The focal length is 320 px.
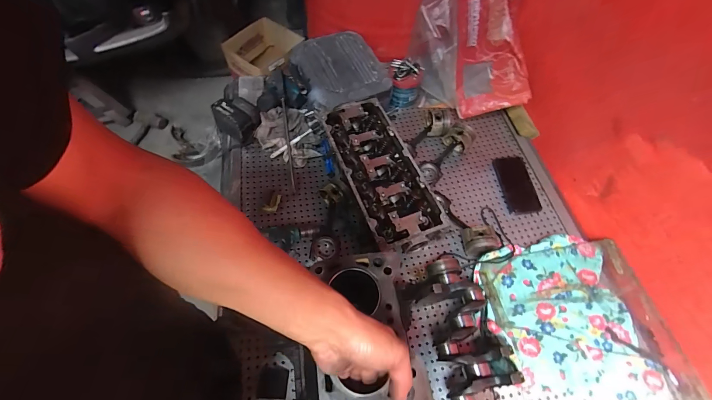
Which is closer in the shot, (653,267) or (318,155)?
(653,267)

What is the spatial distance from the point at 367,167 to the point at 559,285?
480 millimetres

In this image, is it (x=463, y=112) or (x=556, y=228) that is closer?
(x=556, y=228)

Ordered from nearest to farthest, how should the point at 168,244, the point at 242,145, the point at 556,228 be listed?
the point at 168,244 → the point at 556,228 → the point at 242,145

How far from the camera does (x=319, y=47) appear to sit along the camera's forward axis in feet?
2.964

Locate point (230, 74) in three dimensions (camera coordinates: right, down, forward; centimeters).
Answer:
(-73.0, -73.2, 183.1)

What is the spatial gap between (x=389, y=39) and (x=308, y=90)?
0.328 metres

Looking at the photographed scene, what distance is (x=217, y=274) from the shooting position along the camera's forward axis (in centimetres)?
27.4

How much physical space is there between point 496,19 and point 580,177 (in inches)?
17.79

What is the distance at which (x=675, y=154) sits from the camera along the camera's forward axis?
55.7 centimetres

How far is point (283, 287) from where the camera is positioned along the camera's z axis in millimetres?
287

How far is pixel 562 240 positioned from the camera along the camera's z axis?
70.2cm

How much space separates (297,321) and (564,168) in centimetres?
79.6

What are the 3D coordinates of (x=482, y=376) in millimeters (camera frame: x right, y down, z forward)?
(212, 296, 529)

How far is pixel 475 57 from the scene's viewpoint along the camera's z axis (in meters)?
0.897

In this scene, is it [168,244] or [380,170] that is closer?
[168,244]

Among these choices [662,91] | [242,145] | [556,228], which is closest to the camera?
[662,91]

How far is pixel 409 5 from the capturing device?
2.857ft

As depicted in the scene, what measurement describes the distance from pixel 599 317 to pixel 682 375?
5.86 inches

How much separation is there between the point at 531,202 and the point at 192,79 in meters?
1.985

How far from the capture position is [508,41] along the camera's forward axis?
83.1cm

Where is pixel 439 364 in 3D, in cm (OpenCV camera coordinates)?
(16.3, 32.2, 61.7)

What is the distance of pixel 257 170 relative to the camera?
822 millimetres
